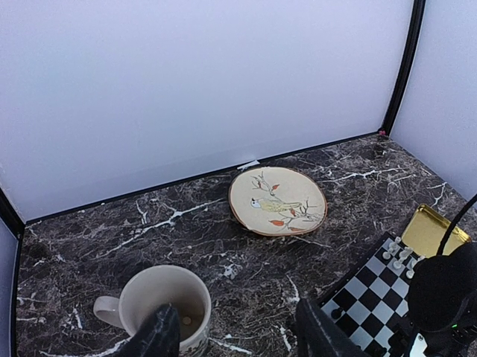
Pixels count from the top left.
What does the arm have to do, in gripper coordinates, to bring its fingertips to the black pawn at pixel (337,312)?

15.2 cm right; 22.4 cm down; 15.2 cm forward

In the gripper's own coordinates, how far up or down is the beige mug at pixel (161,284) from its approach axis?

12.8 cm down

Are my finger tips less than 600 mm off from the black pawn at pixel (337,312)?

yes

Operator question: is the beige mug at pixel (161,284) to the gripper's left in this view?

yes

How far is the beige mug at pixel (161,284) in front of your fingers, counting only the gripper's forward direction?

13.0 cm

